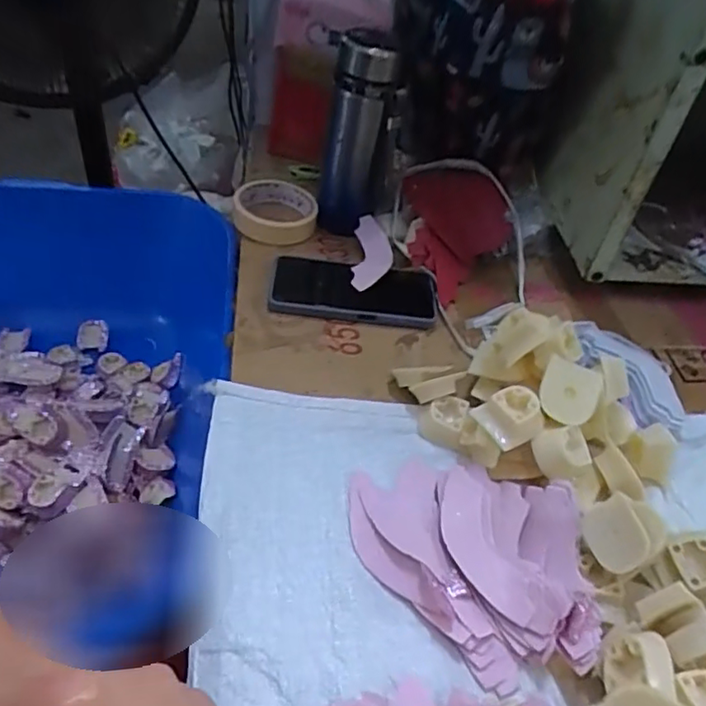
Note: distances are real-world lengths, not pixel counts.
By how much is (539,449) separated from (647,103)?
1.004 feet

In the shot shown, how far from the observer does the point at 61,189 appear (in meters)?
0.768

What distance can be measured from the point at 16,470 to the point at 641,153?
0.639 metres

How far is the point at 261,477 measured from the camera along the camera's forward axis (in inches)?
17.00

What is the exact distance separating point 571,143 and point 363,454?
1.355 feet

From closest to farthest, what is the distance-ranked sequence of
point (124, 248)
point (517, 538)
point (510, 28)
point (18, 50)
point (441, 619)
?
point (441, 619), point (517, 538), point (510, 28), point (18, 50), point (124, 248)

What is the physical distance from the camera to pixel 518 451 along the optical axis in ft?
1.465

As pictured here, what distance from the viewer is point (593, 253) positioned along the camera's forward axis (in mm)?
581

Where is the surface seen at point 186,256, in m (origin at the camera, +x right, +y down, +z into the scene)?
(-0.234, -0.135, 0.824)

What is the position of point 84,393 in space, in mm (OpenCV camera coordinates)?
(-307, 46, 670)

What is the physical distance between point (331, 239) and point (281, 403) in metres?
0.261

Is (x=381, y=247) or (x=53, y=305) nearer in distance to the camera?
(x=381, y=247)

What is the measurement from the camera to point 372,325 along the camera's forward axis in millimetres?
562

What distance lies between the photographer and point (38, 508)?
552 millimetres

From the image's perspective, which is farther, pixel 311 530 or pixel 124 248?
pixel 124 248

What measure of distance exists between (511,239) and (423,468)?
1.014 ft

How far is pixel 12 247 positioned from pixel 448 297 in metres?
0.601

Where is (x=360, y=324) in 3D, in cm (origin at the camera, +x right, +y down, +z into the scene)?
(0.7, -2.7, 56.0)

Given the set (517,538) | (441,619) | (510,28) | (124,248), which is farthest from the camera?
(124,248)

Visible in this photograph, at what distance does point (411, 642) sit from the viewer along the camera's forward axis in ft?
1.172

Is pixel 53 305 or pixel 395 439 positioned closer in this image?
pixel 395 439

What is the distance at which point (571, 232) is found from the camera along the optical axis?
2.091 ft

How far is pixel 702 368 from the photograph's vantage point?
1.851 feet
